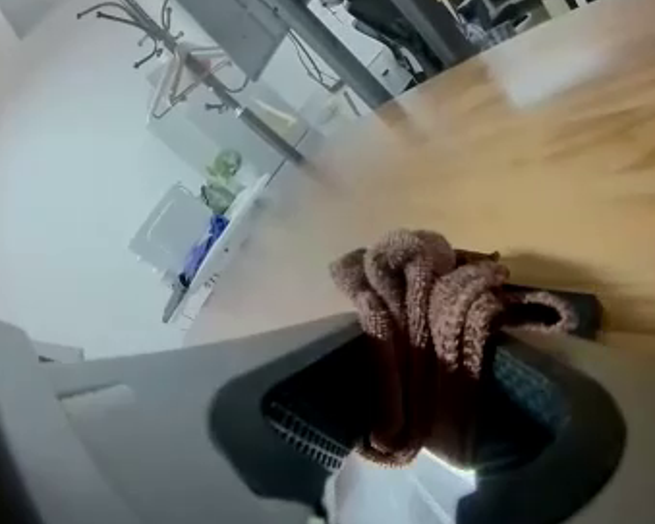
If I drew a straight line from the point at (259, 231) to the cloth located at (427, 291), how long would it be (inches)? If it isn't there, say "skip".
25.0
